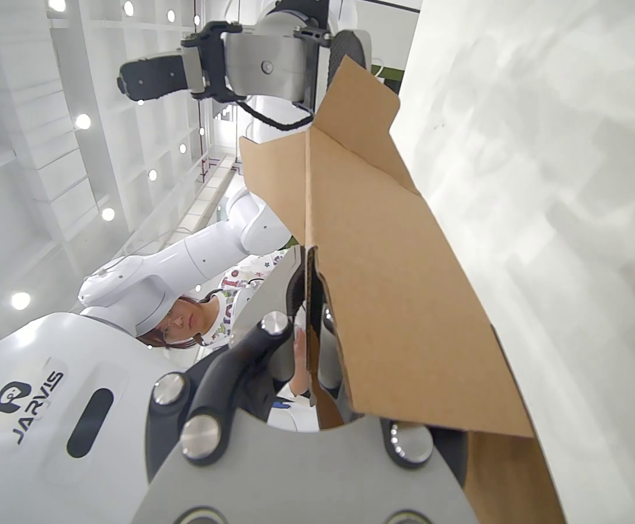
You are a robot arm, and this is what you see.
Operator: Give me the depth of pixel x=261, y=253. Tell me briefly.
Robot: The camera depth at pixel x=261, y=253 is 48.5 centimeters.
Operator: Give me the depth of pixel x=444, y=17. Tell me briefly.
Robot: The camera depth at pixel x=444, y=17 is 35.1 centimeters.
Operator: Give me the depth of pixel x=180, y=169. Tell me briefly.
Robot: The camera depth at pixel x=180, y=169 is 640.1 centimeters.
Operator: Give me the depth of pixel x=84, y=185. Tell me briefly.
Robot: The camera depth at pixel x=84, y=185 is 419.8 centimeters.
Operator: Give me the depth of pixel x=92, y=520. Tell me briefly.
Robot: The camera depth at pixel x=92, y=520 is 24.4 centimeters.
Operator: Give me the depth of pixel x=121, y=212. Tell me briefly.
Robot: The camera depth at pixel x=121, y=212 is 497.1 centimeters.
